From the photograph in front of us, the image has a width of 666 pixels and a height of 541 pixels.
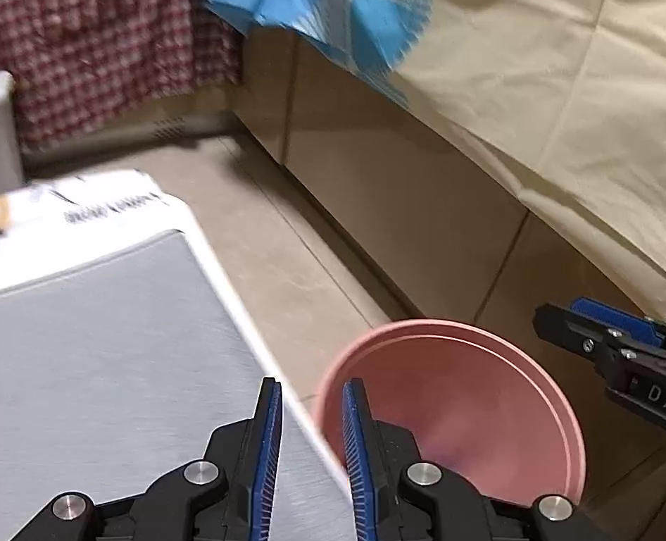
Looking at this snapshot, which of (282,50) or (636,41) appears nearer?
(636,41)

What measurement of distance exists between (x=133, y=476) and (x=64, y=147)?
109.1 cm

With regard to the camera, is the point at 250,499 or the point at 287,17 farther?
the point at 287,17

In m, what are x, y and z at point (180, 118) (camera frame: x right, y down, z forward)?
(-0.446, -0.451, 1.171)

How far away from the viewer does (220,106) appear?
1.197 metres

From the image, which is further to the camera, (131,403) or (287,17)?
(287,17)

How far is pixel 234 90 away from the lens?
3.728 ft

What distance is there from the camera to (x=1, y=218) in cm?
35.5

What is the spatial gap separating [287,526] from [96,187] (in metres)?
0.394

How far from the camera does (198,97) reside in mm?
1137

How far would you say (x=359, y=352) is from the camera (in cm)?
38.9

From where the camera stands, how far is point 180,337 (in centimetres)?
30.9

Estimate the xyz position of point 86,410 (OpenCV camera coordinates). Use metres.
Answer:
(-0.169, 0.095, 0.251)

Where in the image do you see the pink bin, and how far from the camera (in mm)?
[455, 401], 463 mm

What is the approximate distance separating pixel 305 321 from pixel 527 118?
20.98 inches

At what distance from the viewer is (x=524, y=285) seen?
0.489 m

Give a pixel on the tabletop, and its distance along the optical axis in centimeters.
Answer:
(67,359), 27.7 centimeters

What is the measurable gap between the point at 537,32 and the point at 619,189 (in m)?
0.168

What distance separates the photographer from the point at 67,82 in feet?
2.863
